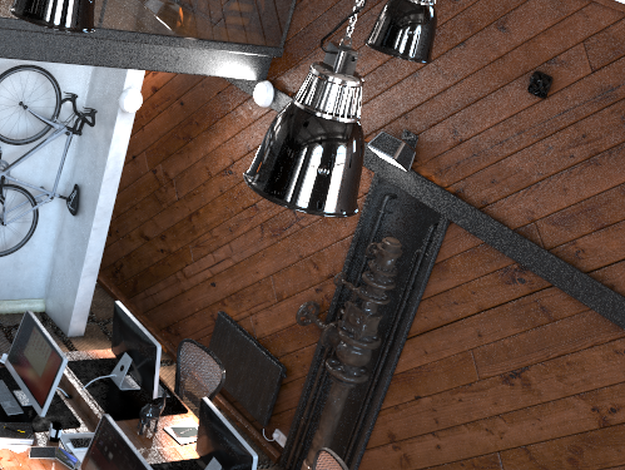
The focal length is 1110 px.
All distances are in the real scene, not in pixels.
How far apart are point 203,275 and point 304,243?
1.49 m

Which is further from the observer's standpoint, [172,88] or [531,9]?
[172,88]

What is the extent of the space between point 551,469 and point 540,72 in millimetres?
2606

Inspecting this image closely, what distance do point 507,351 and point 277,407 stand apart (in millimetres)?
2579

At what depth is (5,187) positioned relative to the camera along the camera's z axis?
9761 mm

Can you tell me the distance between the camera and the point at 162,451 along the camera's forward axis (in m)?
7.83

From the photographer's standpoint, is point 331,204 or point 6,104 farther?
point 6,104

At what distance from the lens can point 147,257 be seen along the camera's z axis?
11.1 meters

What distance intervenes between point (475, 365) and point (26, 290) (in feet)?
15.7

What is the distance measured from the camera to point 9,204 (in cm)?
1010

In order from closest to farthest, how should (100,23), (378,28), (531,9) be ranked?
(378,28) < (531,9) < (100,23)

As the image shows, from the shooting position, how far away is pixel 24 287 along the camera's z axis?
1062 cm

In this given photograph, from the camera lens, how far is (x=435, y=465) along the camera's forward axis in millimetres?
8239

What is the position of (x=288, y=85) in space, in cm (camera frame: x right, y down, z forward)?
(-21, -125, 944)

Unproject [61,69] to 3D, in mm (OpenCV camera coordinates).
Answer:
(-2232, -1478, 9830)

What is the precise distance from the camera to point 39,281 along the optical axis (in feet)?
35.1

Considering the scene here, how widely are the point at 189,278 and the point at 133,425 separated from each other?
2.73m

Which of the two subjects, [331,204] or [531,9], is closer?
[331,204]

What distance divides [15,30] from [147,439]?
3.12 metres

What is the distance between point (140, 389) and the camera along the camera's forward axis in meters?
8.52

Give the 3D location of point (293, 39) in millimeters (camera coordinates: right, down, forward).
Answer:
(-164, -1625, 9390)

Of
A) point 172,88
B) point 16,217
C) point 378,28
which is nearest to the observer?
point 378,28

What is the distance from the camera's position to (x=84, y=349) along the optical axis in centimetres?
1037
